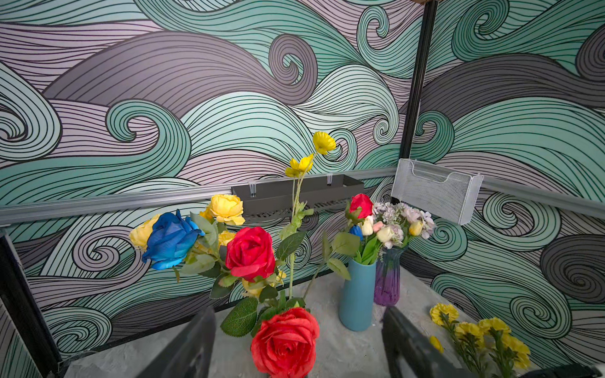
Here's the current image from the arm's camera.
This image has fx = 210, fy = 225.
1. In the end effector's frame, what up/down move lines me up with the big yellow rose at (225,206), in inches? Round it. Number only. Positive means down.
3
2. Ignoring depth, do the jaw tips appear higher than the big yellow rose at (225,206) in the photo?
no
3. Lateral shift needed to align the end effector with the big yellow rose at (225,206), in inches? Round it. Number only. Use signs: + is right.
-5
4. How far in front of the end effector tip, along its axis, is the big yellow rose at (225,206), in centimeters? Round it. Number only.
23
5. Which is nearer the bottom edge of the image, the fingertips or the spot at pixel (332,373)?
the spot at pixel (332,373)
